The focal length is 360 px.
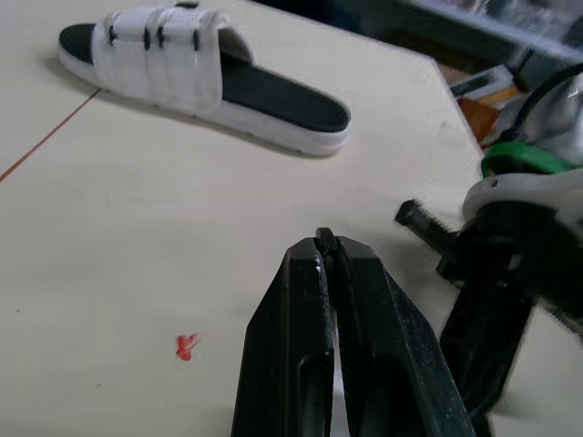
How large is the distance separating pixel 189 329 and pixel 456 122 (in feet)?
1.406

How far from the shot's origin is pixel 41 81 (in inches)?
11.33

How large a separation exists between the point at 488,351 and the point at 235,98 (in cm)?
24.9

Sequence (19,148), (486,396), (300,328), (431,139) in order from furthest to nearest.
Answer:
(431,139), (19,148), (486,396), (300,328)

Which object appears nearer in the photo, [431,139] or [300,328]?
[300,328]

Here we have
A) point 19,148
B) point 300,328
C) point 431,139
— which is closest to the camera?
point 300,328

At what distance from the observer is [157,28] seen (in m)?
0.266

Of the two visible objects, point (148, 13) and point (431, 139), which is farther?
point (431, 139)

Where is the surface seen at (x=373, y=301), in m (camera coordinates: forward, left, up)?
(0.068, -0.015, -0.016)

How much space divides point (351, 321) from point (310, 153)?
0.251 metres

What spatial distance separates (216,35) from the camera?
0.883ft

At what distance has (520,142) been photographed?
18.4 centimetres

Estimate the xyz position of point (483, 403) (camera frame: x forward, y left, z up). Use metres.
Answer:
(0.155, -0.084, -0.081)

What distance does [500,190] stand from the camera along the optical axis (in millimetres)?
176

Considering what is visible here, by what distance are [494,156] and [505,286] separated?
6.9cm

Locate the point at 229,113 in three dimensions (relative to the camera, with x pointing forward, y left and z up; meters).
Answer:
(0.287, 0.052, 0.087)

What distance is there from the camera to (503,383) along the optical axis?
15.9 cm

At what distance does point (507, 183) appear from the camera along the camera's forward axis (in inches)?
6.84

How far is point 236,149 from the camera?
0.954ft

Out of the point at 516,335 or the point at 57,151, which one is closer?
the point at 516,335

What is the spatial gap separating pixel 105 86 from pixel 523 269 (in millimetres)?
311

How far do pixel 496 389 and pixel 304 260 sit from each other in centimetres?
13.5

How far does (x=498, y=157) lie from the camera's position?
0.184 meters
